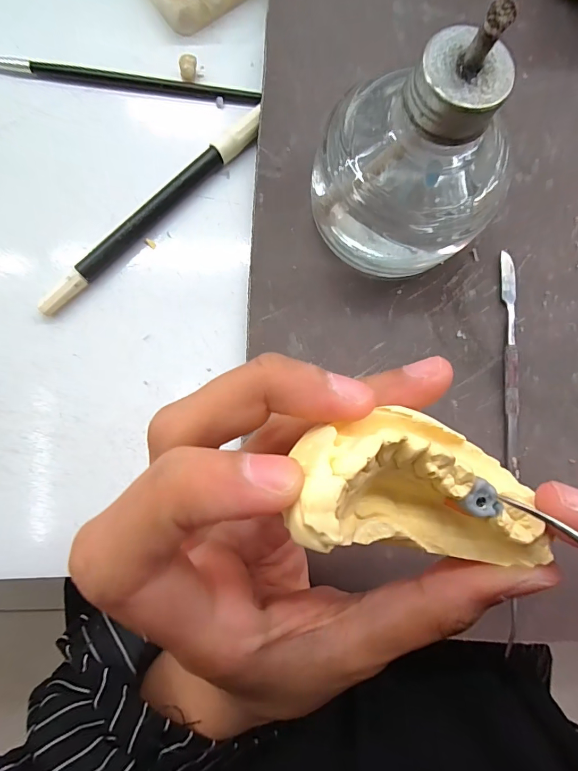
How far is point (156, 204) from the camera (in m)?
0.176
